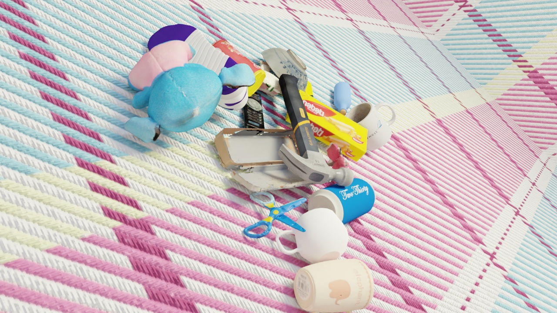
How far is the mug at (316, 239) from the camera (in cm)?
67.5
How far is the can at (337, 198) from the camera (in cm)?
78.9
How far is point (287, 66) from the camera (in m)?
0.97
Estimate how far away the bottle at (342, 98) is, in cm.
111.3
